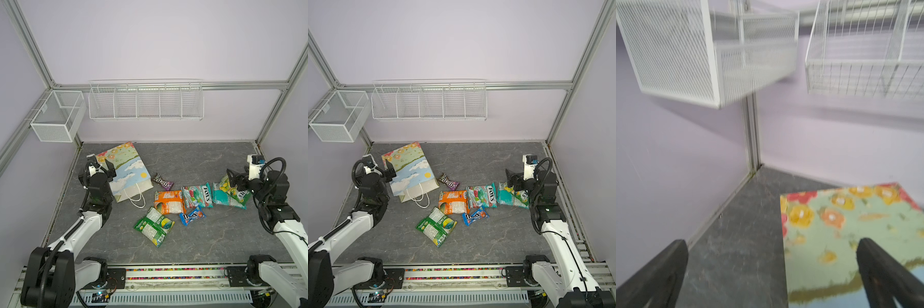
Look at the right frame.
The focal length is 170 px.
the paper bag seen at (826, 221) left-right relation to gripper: Right.
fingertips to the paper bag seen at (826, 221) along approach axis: 12.5 centimetres.
